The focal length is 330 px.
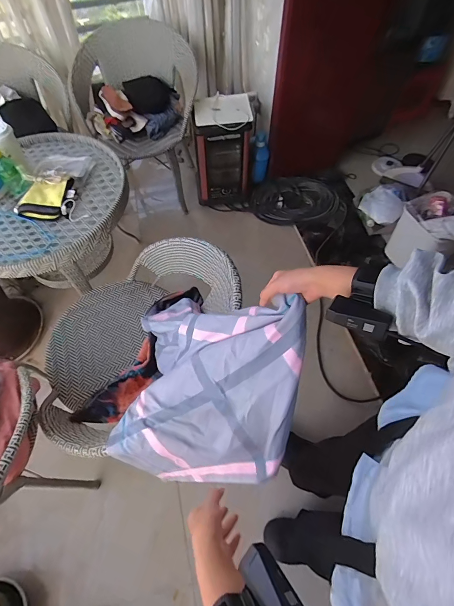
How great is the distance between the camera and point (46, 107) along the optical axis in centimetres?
150.6

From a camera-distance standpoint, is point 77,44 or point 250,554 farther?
point 77,44

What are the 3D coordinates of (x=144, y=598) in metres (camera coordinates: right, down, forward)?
(-0.241, 0.846, 1.013)

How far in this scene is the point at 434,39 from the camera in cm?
141.8

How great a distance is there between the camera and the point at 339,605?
1.456 feet

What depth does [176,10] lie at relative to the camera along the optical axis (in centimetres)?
128.9

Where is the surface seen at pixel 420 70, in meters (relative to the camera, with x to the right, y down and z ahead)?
(0.863, -1.047, 1.470)

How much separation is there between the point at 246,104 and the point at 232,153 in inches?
7.92

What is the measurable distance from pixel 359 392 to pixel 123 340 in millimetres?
852

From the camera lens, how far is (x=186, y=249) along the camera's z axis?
2.934 feet

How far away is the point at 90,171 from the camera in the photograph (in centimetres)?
103.1

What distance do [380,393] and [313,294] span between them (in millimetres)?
913

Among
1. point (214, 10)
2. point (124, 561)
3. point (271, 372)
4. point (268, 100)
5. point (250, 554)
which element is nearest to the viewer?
point (250, 554)

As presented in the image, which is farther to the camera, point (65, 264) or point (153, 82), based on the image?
point (153, 82)

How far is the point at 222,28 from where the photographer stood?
1.307 m

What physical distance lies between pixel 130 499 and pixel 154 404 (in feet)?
2.322

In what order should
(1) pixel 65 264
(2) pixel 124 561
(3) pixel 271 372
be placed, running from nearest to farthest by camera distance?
(3) pixel 271 372 < (1) pixel 65 264 < (2) pixel 124 561

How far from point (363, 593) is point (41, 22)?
1.936 meters

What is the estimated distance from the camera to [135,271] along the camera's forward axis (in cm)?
105.7

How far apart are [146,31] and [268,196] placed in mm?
876

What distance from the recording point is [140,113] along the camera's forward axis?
1343 millimetres

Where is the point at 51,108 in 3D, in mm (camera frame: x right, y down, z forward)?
(-855, -950, 1493)

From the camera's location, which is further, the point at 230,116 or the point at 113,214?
the point at 230,116
